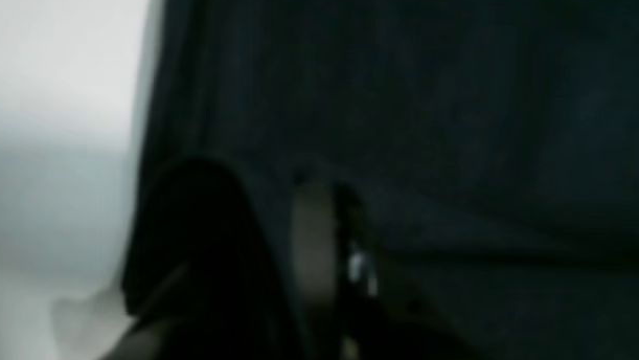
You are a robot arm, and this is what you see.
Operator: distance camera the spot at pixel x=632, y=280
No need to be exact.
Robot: Its depth is about 18 cm.
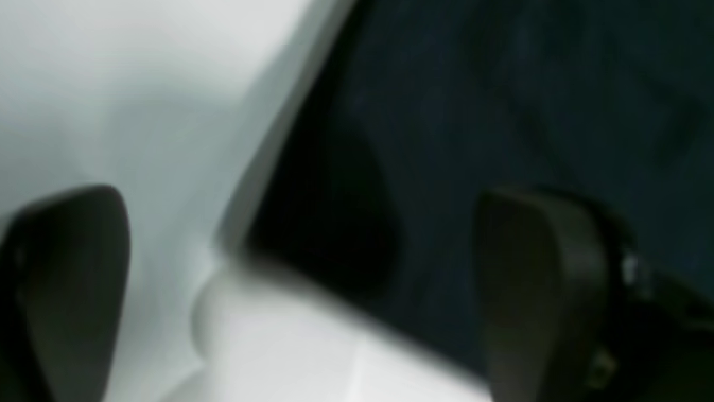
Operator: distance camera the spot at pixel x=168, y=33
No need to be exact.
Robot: Its depth is about 13 cm.
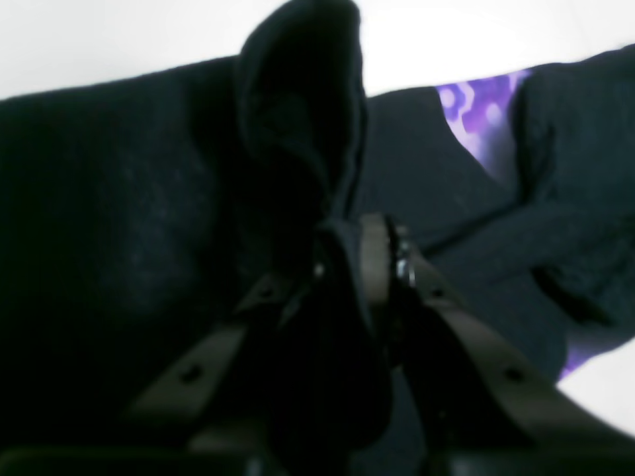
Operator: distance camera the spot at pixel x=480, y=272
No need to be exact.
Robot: Its depth is about 16 cm.
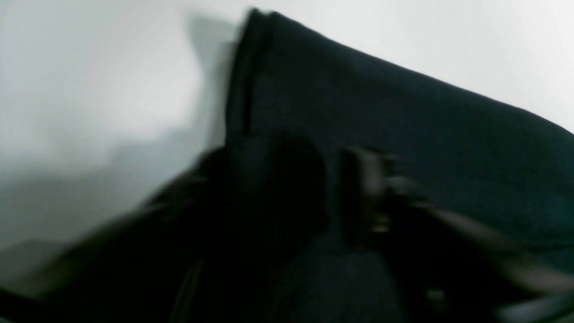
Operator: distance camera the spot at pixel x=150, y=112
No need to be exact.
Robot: Its depth is about 12 cm.
